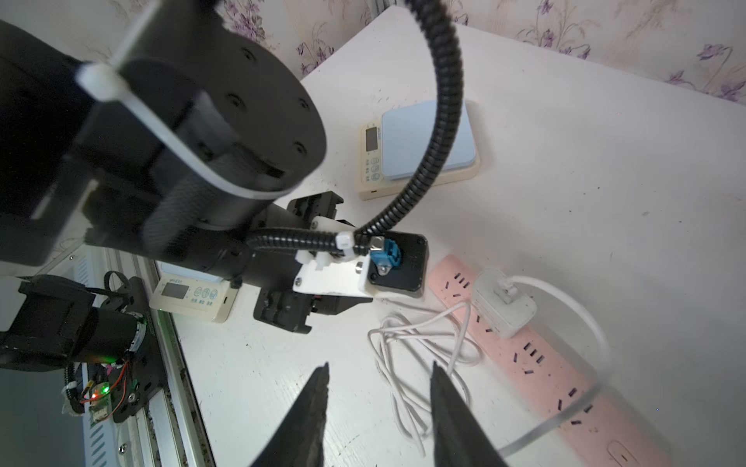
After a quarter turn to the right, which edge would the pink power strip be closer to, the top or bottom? bottom
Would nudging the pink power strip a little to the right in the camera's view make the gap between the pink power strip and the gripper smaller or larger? larger
